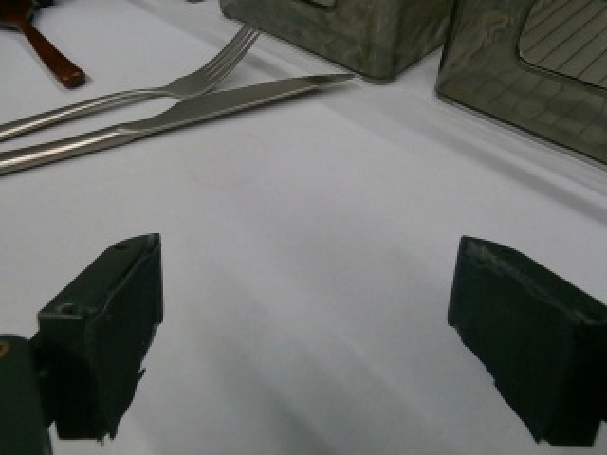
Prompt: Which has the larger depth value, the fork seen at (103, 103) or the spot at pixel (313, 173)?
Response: The fork seen at (103, 103).

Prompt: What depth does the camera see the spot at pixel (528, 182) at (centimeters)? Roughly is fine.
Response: 18 centimeters.

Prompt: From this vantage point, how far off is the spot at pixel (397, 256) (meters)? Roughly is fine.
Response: 0.16 meters.

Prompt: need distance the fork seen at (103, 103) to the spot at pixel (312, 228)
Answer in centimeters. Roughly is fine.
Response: 15 centimeters.

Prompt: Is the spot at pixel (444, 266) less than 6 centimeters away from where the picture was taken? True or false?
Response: False.

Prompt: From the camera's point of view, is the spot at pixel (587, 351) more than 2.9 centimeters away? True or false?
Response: True.

